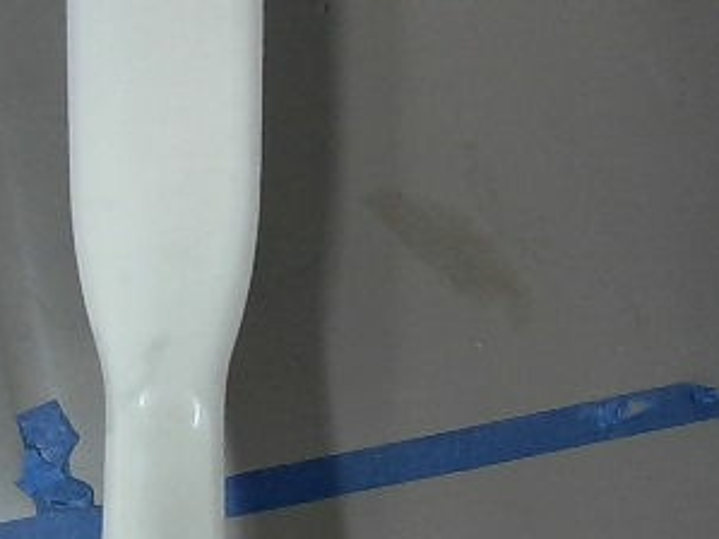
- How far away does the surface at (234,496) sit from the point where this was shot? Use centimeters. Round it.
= 26
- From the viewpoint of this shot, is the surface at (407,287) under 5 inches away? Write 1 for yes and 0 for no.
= 0
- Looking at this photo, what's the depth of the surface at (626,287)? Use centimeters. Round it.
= 27
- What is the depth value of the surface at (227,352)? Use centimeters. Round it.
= 21
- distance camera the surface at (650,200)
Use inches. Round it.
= 11
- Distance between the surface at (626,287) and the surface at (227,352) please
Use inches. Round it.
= 4
